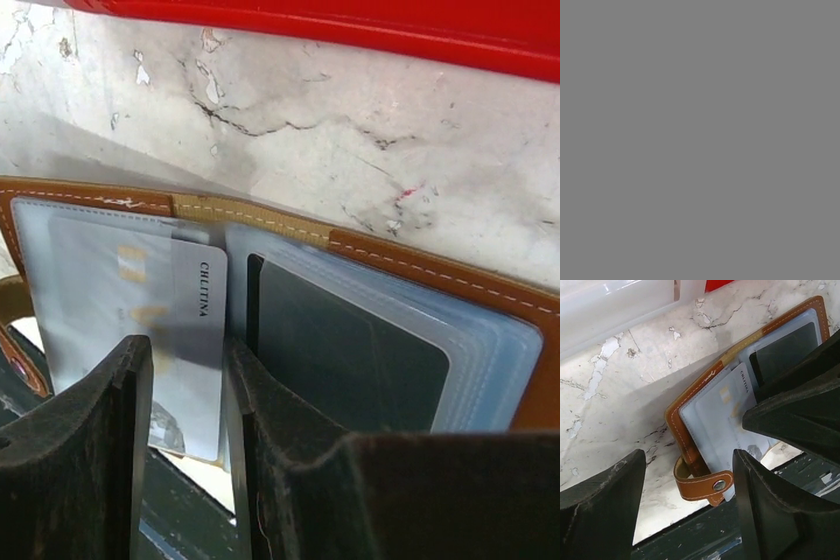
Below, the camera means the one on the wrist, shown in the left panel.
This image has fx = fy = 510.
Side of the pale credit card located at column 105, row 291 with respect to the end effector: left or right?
Left, that's it.
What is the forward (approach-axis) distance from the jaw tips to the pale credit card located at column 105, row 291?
Estimated 1.6 centimeters.
